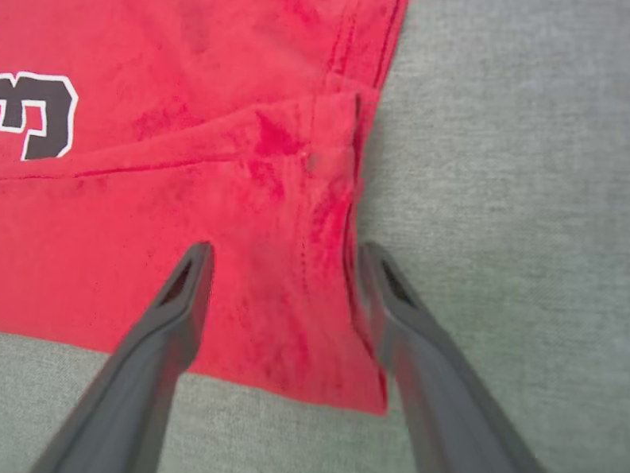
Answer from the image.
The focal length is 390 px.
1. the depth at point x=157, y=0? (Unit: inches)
6.4 inches, roughly.
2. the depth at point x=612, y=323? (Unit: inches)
4.6 inches, roughly.
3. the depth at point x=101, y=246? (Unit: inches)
6.2 inches, roughly.
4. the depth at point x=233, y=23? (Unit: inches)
6.0 inches, roughly.
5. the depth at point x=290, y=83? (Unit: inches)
5.5 inches, roughly.
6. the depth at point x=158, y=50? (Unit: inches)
6.3 inches, roughly.
